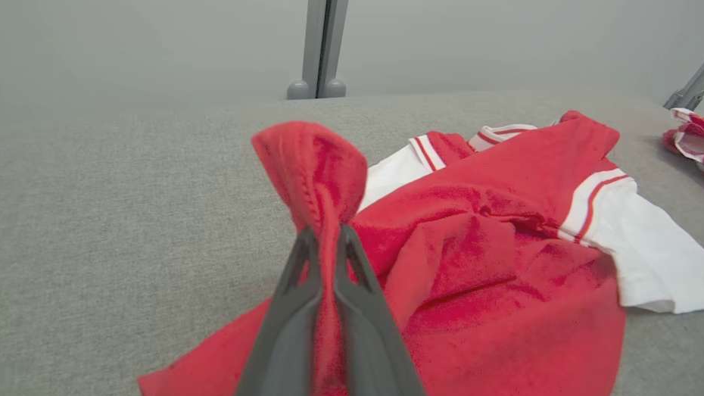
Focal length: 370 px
how far away is the shirt at (496, 275) from the camera in this shot
Answer: That's 7.6 inches.
Which one is farther, camera-wise: the surface at (599, 310) or the surface at (110, 43)?
Answer: The farther one is the surface at (110, 43).
Who's farther from the camera here, the surface at (525, 391) or the surface at (84, 251)?
Answer: The surface at (84, 251) is further away.
In this picture, how far from the camera is the surface at (216, 174)?
Answer: 10.4 inches, roughly.
The surface at (439, 129) is less than 30 inches from camera, true?
Answer: yes
